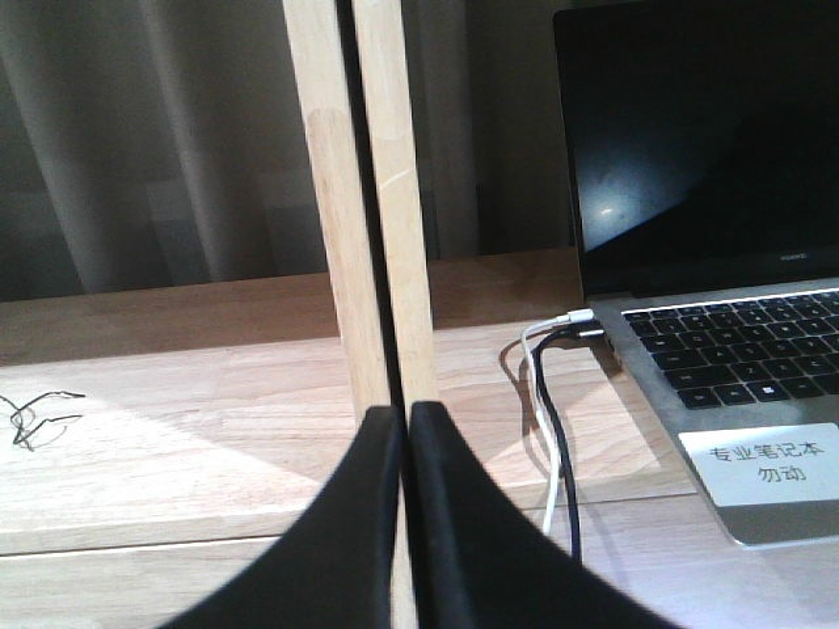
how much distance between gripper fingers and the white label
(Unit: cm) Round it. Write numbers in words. twenty-seven centimetres
